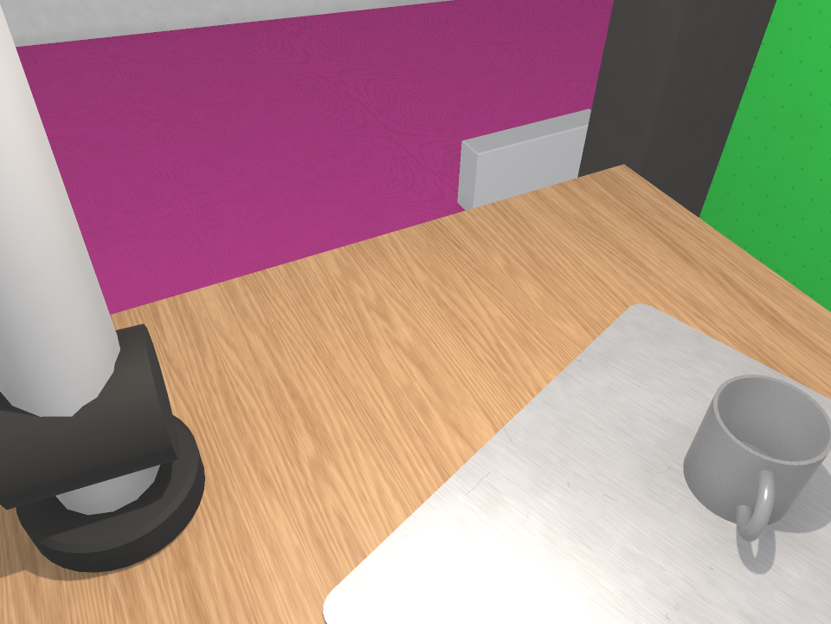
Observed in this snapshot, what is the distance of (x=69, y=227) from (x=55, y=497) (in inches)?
8.62

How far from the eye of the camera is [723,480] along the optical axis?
1.682 ft

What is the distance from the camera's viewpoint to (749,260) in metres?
0.77

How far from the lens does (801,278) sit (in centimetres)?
97.2

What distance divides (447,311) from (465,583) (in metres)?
0.28

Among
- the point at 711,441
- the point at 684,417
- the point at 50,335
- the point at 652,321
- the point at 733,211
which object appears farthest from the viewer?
the point at 733,211

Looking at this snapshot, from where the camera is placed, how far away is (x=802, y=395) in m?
0.52

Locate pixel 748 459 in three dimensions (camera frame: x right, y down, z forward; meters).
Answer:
(0.232, 0.103, 0.487)

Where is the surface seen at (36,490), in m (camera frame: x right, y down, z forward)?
(-0.236, 0.111, 0.435)

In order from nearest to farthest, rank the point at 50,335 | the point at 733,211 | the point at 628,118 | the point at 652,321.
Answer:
the point at 50,335 < the point at 652,321 < the point at 733,211 < the point at 628,118

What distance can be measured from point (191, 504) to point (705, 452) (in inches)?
15.11

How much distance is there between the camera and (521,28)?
10.708ft

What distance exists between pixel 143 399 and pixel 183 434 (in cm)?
11.0

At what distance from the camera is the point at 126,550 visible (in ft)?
1.58

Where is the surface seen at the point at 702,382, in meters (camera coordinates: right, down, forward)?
(0.260, 0.064, 0.635)

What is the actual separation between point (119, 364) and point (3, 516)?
190 mm

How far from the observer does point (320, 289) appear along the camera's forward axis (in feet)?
2.37

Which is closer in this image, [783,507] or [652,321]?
[783,507]

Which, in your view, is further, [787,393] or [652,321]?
[652,321]

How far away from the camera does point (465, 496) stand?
543mm

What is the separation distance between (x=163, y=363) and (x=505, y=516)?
1.105ft

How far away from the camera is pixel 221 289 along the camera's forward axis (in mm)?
719

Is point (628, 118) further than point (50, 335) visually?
Yes
